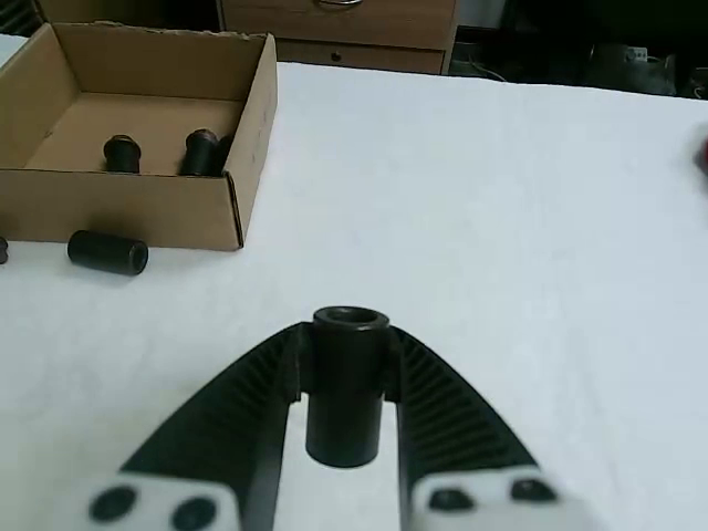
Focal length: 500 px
Operator: Tell me which of the table located at (498, 200) and the loose sleeve located at (108, 253) sits nearer to the lens.
Robot: the loose sleeve
Operator: How far off is point (363, 187) from whoever took this picture in centimetres?
Robot: 31.7 cm
Operator: From this vantage point, how far off is the black sleeve located at (346, 398) in centimetres?
Robot: 12.3 cm
Operator: Estimate how far from the lens point (568, 410) is. Give it in centimetres.
Robot: 22.2 cm
Operator: Work out how far point (495, 344) is from the camera's viewpoint. Give it in centimetres.
Robot: 24.3 cm
Operator: Measure the straight-line distance from point (499, 225) to the black sleeve located at (346, 398). Give it in centimetres.
Robot: 20.6 cm
Operator: What's the z-distance of point (499, 225) from the camera in centimetres?
Robot: 30.1 cm
